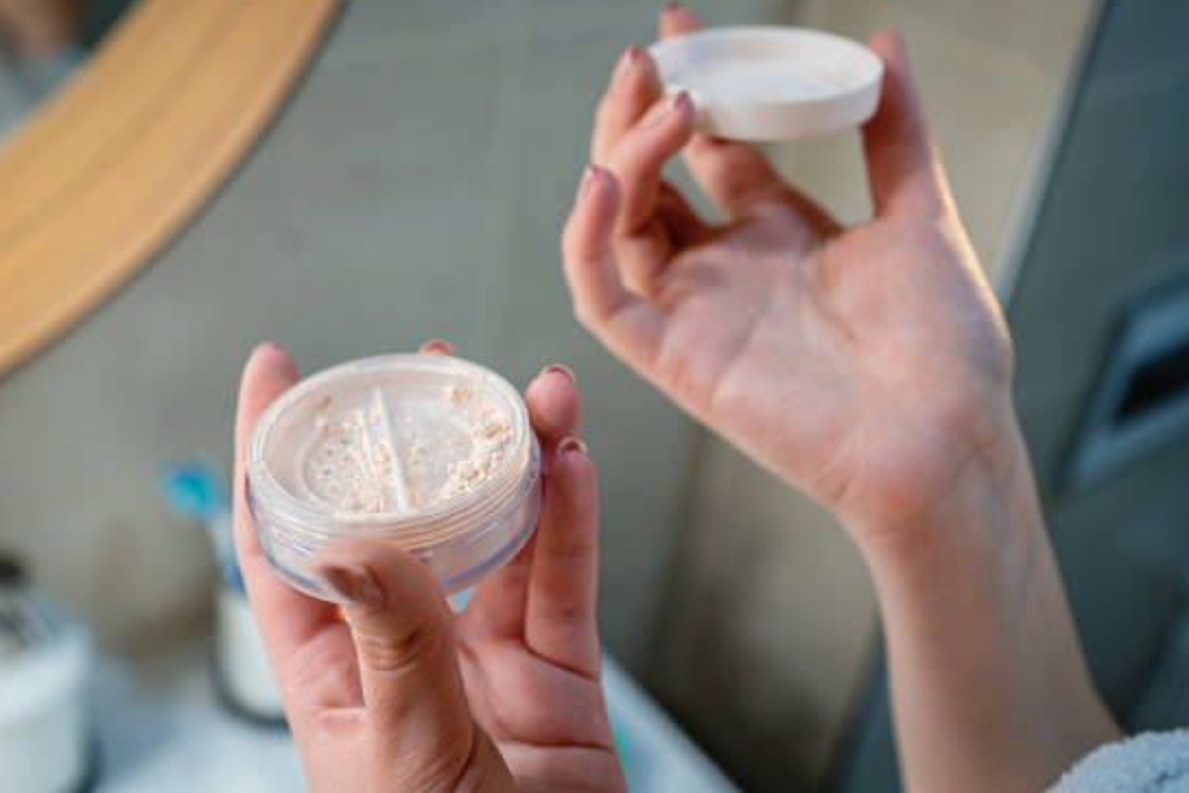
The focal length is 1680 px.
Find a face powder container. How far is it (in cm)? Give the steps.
Position in the image: (396, 468)
Endpoints: (248, 475), (538, 459)
Size in the image = sqrt((538 - 248)**2 + (475 - 459)**2) = 290 px
Physical size ~ 7.0 cm
Depth = focal length * physical size / size in the image = 1680 * 7.0 / 290 = 40.6 cm
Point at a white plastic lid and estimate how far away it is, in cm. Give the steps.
Position in the image: (772, 81)
Endpoints: (658, 70), (879, 90)
Size in the image = sqrt((879 - 658)**2 + (90 - 70)**2) = 222 px
Physical size ~ 6.6 cm
Depth = focal length * physical size / size in the image = 1680 * 6.6 / 222 = 49.9 cm
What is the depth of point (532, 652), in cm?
42.6
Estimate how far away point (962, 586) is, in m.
0.48
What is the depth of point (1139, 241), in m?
0.72
